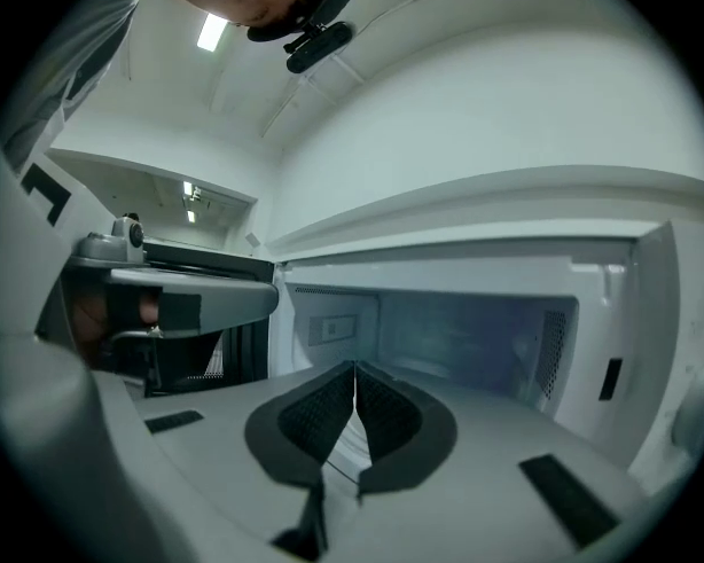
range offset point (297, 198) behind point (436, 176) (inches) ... 34.7
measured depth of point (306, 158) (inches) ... 59.9
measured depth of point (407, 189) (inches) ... 28.6
